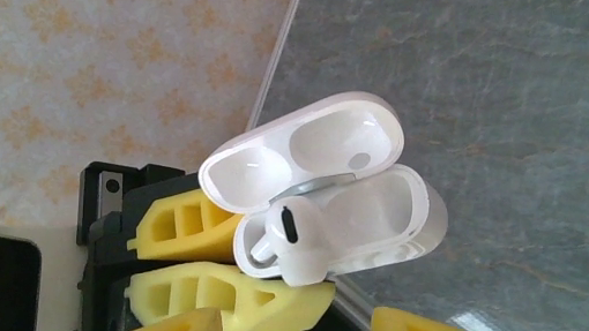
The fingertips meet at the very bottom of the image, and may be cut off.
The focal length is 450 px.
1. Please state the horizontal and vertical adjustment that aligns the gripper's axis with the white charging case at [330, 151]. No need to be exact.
0.01m to the right / 0.02m up
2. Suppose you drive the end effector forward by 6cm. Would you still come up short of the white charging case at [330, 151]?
nope
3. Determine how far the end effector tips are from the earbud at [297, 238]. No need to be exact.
0.03m
